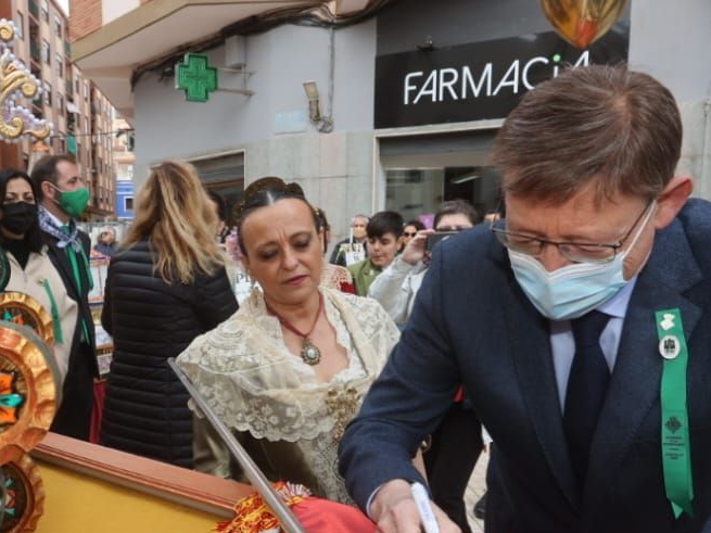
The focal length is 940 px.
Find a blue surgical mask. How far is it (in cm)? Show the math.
Pixel: (574, 279)
Edge pixels: (525, 295), (644, 231)
Apparent size = √((644 − 525)² + (295 − 231)²) = 135 px
Physical size ≈ 13.2 cm
Depth = focal length × physical size / apparent size = 940 × 13.2 / 135 = 91.9 cm
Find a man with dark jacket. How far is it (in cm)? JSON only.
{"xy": [626, 397], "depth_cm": 92.4}
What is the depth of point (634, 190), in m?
0.88
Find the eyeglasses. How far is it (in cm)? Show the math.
Pixel: (574, 246)
Edge pixels: (502, 243), (644, 231)
Apparent size = √((644 − 502)² + (243 − 231)²) = 143 px
Physical size ≈ 13.8 cm
Depth = focal length × physical size / apparent size = 940 × 13.8 / 143 = 90.7 cm
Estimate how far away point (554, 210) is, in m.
0.90
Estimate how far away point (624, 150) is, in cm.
86.2
